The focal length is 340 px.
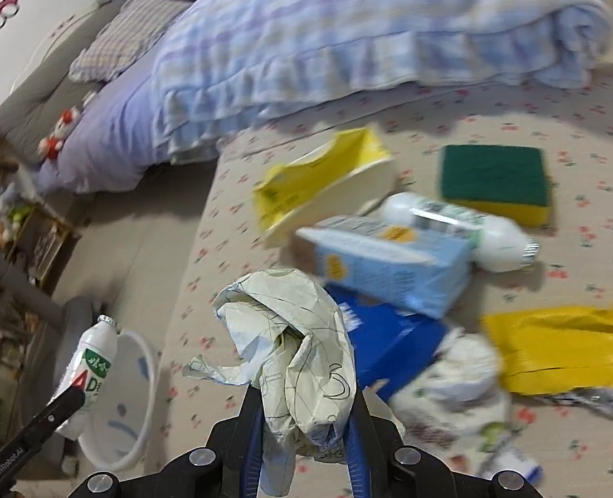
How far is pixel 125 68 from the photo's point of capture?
124.1 cm

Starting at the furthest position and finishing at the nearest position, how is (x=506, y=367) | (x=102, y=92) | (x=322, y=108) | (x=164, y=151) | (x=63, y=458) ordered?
1. (x=102, y=92)
2. (x=63, y=458)
3. (x=164, y=151)
4. (x=322, y=108)
5. (x=506, y=367)

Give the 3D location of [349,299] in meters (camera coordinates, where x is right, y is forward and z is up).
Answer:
(0.030, 0.235, -0.035)

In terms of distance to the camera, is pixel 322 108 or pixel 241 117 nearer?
pixel 322 108

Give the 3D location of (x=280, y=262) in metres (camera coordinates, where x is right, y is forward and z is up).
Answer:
(-0.024, 0.317, -0.013)

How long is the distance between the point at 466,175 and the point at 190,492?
0.26m

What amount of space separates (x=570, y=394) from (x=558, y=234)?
11.9 centimetres

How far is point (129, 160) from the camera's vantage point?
34.35 inches

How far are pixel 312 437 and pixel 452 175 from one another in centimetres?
21.9

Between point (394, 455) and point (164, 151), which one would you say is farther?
point (164, 151)

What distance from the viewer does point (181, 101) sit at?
1.526ft

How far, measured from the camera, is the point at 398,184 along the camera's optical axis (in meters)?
0.30

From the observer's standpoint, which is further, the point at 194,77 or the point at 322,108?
the point at 194,77

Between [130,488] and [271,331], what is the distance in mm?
70

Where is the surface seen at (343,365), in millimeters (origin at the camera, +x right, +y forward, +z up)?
(12, 105, -37)

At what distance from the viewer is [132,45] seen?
1.30 m

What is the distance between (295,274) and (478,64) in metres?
0.28

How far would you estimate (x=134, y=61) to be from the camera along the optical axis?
1259 mm

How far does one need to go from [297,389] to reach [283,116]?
0.39 metres

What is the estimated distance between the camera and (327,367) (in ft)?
0.34

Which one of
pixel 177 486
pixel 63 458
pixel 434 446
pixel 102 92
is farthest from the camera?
pixel 102 92

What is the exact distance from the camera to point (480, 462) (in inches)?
5.32

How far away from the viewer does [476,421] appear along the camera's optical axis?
0.473 feet
